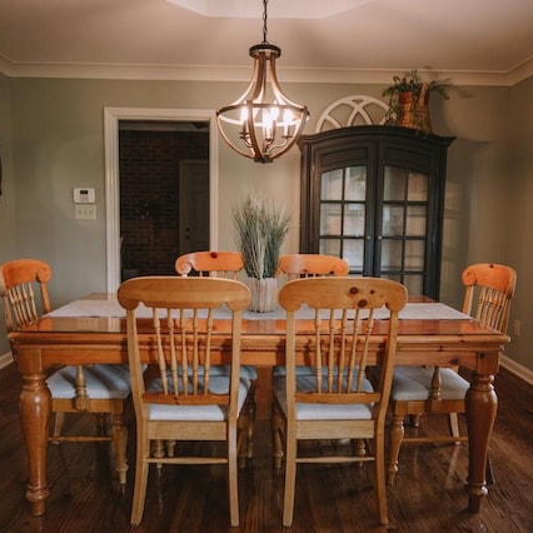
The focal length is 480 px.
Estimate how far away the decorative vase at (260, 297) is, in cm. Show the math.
Edge pixels: (262, 278), (262, 313)
True size ~ 16.2 cm
Apparent size = 313 - 278 = 35 px
Distance from the camera = focal length * true size / apparent size = 480 * 16.2 / 35 = 222.2 cm
